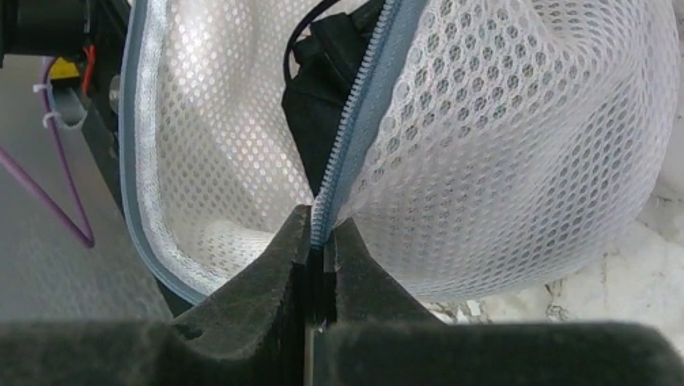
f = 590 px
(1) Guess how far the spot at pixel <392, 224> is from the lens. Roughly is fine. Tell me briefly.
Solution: The spot at pixel <392, 224> appears at a camera distance of 5in.
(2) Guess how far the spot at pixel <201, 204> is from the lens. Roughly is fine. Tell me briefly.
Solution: The spot at pixel <201, 204> appears at a camera distance of 8in.
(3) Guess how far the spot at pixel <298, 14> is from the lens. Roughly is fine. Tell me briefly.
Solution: The spot at pixel <298, 14> appears at a camera distance of 9in.
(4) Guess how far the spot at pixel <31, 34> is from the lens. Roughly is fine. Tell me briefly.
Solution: The spot at pixel <31, 34> appears at a camera distance of 17in.
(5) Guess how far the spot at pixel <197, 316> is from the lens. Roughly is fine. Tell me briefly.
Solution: The spot at pixel <197, 316> appears at a camera distance of 3in.
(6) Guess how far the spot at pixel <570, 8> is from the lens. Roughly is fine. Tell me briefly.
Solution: The spot at pixel <570, 8> appears at a camera distance of 5in.
